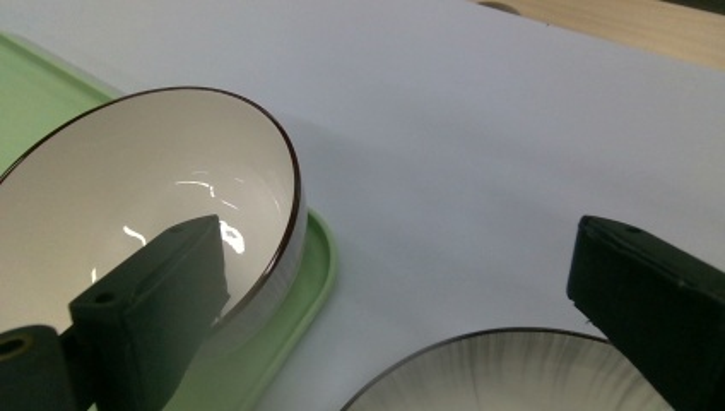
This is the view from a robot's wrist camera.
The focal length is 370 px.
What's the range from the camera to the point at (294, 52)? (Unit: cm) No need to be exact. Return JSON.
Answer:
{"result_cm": 27}
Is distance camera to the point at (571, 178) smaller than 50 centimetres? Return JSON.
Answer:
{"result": true}
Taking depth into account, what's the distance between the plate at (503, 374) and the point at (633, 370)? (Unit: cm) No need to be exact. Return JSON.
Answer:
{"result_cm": 4}
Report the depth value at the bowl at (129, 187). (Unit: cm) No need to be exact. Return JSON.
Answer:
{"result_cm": 17}
